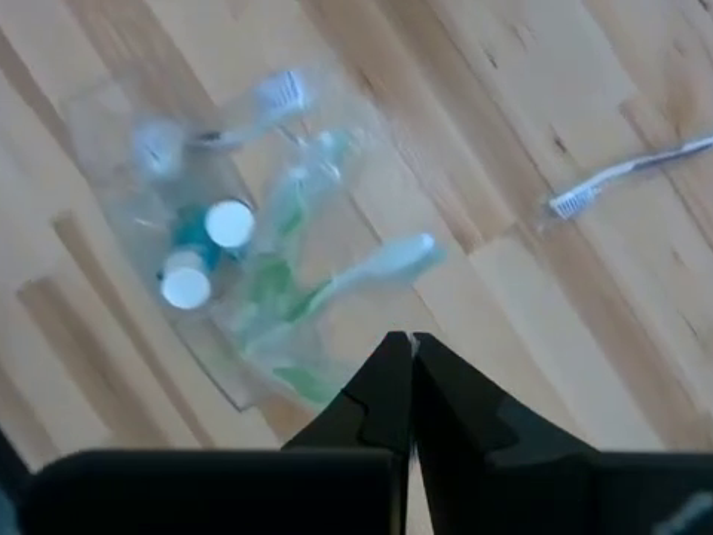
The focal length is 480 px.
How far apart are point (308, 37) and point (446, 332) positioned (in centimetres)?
22.4

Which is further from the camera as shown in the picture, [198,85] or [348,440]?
[198,85]

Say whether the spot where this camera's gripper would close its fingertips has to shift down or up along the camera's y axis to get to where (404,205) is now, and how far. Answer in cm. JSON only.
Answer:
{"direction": "up", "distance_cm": 6.2}

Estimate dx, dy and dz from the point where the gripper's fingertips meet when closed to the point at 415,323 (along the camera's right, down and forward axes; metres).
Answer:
(0.028, 0.019, 0.222)

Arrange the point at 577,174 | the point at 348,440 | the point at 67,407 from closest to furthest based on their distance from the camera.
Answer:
the point at 348,440
the point at 67,407
the point at 577,174

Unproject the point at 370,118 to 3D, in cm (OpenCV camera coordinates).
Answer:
(1.0, -10.3, 33.4)

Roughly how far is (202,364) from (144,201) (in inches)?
4.54

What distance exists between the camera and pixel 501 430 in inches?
2.49

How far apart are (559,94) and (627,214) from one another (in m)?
0.10

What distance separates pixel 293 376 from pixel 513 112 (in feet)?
0.79

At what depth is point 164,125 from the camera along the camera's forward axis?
1.068 feet

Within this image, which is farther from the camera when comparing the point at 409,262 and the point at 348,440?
the point at 409,262

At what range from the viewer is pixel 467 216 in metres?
0.34

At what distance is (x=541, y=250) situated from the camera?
13.33 inches

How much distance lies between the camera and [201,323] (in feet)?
1.06

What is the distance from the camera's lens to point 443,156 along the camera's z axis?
1.105ft

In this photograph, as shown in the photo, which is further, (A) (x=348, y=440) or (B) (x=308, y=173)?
(B) (x=308, y=173)

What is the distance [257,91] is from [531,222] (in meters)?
0.21

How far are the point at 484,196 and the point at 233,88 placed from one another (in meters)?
0.19

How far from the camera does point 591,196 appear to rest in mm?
341

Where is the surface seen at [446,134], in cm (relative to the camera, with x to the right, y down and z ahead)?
(6.3, -9.3, 33.7)

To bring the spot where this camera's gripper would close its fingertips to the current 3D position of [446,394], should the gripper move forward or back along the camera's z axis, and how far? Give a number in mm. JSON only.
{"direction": "back", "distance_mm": 34}

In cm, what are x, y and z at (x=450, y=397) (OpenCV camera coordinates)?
(1.4, 2.0, 7.3)

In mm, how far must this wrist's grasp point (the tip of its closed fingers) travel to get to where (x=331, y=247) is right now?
225

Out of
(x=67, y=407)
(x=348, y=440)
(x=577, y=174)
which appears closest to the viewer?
(x=348, y=440)

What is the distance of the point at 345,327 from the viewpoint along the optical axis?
328 millimetres

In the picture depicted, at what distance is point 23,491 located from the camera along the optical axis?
0.31 metres
